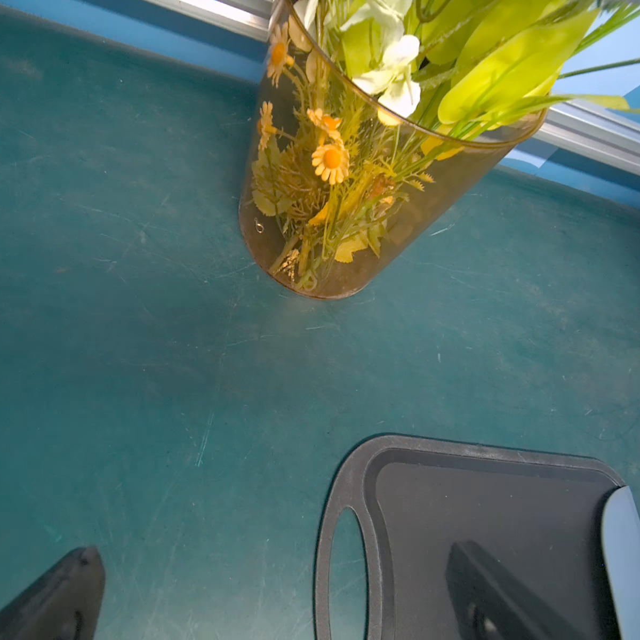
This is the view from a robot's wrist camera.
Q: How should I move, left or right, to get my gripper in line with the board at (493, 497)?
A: Right
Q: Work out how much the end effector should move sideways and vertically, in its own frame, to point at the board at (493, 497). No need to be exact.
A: Right: 18 cm, then down: 15 cm
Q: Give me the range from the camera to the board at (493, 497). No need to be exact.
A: About 29 cm
